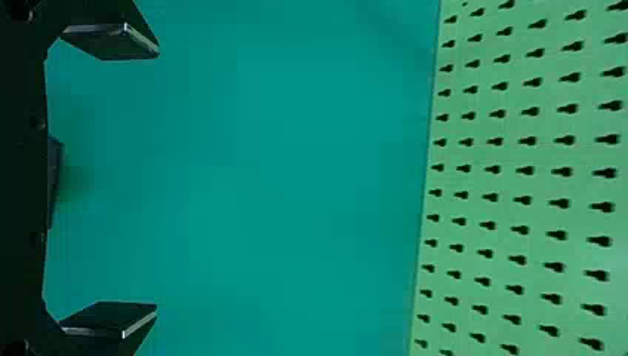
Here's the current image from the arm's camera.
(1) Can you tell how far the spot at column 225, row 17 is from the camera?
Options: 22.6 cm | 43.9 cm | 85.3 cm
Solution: 43.9 cm
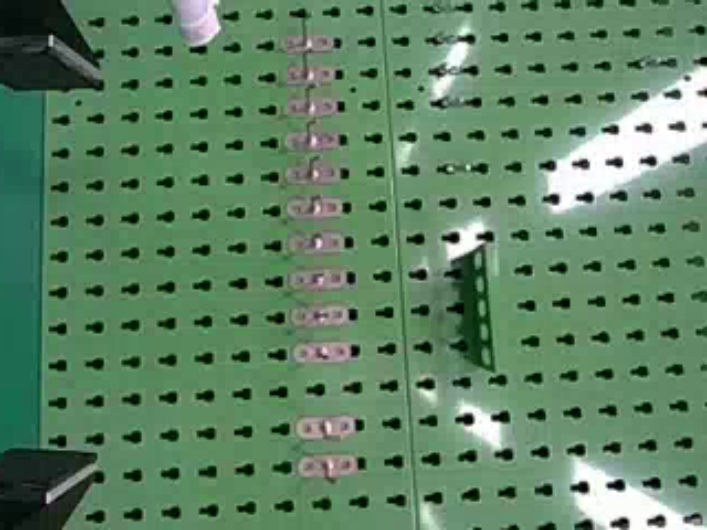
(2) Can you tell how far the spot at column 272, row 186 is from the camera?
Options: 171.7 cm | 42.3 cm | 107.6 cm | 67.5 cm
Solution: 67.5 cm
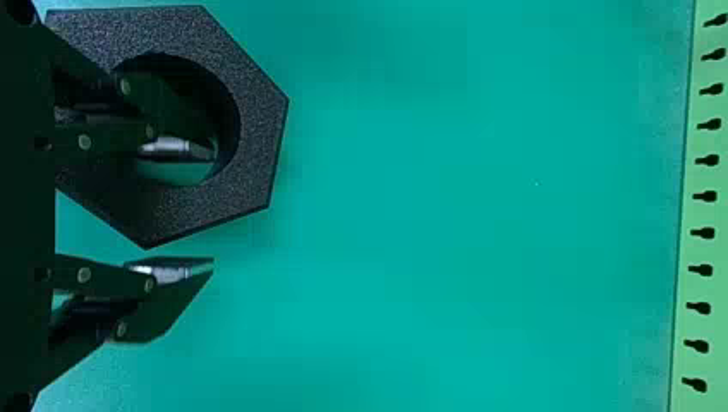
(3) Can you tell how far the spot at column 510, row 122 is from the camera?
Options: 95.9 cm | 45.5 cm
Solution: 45.5 cm
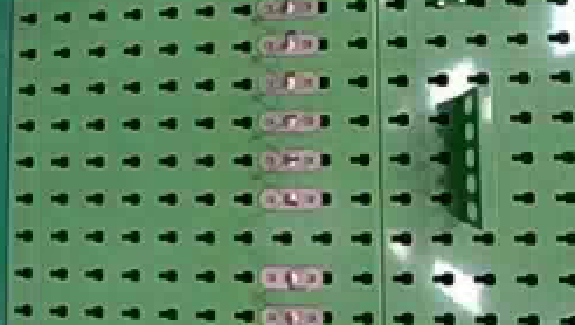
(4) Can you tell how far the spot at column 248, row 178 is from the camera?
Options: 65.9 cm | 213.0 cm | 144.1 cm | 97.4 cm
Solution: 65.9 cm
